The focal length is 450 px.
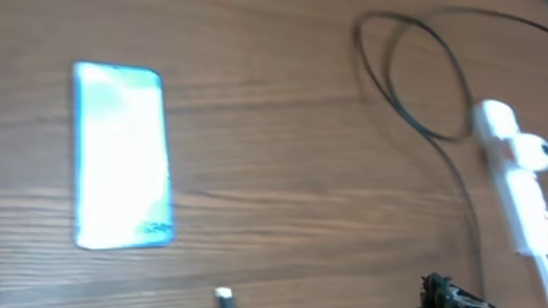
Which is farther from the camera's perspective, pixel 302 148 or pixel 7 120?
pixel 302 148

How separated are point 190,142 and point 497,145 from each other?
438 millimetres

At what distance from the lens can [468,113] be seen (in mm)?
674

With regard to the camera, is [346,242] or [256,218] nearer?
[256,218]

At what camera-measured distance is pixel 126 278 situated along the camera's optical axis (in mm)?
342

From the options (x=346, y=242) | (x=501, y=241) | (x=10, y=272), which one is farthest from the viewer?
(x=501, y=241)

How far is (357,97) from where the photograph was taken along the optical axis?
0.56 meters

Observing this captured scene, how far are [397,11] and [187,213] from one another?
0.45 meters

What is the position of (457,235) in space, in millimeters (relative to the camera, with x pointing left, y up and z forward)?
(-218, -98, 579)

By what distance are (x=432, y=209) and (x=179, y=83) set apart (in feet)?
1.12

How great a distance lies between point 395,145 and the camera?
0.57 meters

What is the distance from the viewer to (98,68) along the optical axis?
37.0cm

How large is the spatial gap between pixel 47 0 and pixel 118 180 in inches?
6.87

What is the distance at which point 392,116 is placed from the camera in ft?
1.90

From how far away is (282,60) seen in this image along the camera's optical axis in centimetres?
50.6

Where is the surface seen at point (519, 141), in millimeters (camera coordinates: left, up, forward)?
(-315, 17, 631)

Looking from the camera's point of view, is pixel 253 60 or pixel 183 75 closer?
pixel 183 75

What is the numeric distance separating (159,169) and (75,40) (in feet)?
0.45

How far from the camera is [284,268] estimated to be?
42.7 cm

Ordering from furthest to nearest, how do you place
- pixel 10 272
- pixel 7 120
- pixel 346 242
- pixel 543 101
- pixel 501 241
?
pixel 543 101 → pixel 501 241 → pixel 346 242 → pixel 7 120 → pixel 10 272

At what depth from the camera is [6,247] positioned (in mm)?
299

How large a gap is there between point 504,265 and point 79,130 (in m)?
0.54

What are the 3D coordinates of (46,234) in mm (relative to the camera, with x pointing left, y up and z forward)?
(170, -60, 317)
